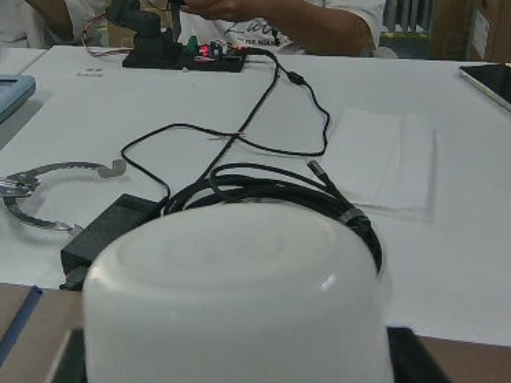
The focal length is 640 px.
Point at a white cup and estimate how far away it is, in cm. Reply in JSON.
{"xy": [235, 332], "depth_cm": 10.5}
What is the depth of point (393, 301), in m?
0.551
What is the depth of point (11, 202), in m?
0.686
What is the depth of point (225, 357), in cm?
10.4
